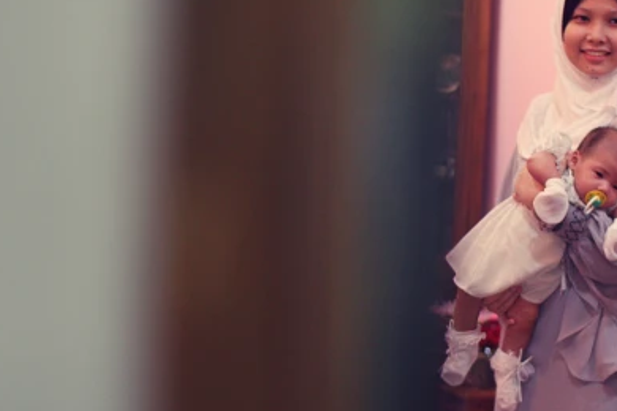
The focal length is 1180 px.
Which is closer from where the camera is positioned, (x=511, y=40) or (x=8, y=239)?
(x=8, y=239)

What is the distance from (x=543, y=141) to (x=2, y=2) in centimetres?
215

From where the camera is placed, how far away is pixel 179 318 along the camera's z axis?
9.7 inches

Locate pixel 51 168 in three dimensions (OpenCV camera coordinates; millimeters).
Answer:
(-53, -8, 243)

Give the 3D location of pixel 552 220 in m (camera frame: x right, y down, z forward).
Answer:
(0.44, 0.03, 2.14)

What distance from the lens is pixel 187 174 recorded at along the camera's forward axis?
0.80 feet

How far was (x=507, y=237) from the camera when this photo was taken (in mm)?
2277

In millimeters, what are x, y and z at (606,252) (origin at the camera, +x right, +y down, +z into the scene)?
(530, 82, 2121)

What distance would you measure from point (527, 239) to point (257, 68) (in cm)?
205

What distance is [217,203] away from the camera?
0.80 ft

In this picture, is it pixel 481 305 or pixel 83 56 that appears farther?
pixel 481 305

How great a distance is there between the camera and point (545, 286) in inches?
90.5

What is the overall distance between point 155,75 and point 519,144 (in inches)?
87.0

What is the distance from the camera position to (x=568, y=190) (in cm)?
219

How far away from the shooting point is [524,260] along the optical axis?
225 cm

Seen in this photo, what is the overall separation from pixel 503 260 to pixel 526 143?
10.3 inches

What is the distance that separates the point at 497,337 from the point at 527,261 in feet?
3.11

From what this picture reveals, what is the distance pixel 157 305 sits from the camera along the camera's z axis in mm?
247

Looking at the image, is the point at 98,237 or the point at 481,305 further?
the point at 481,305

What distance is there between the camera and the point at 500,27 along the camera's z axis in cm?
456

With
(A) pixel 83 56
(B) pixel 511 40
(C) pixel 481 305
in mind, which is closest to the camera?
(A) pixel 83 56

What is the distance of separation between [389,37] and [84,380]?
98mm

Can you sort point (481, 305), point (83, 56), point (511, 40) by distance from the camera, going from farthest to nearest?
point (511, 40) → point (481, 305) → point (83, 56)
